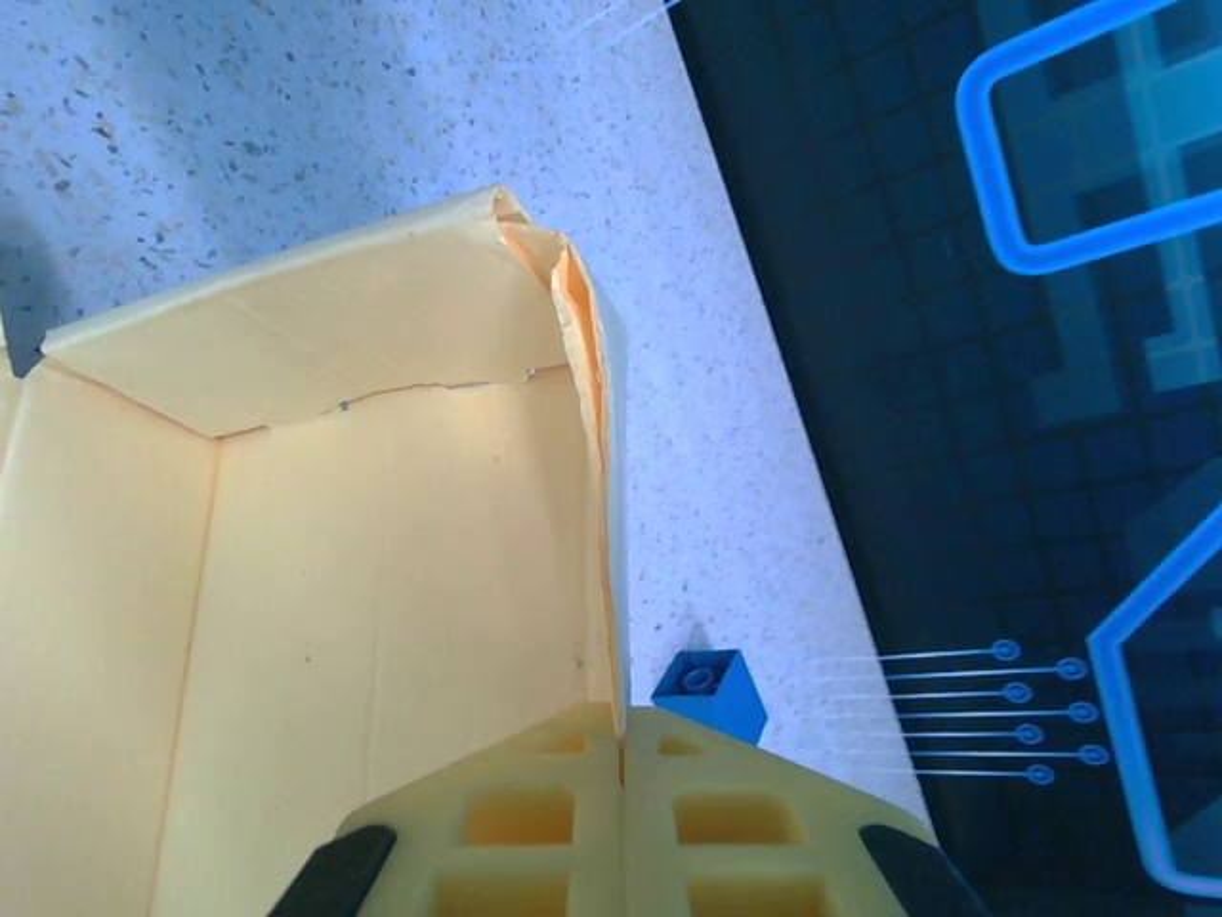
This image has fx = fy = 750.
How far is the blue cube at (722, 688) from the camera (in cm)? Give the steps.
Real span ≈ 4.4 cm
Edges: (670, 667), (763, 705)
Span in pixels = √((763 − 670)² + (705 − 667)²) = 100 px
Depth = focal length × real span / span in pixels = 750 × 4.4 / 100 = 33.0 cm
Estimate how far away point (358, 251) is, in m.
0.110
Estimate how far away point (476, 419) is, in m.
0.141
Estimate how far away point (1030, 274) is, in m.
0.456
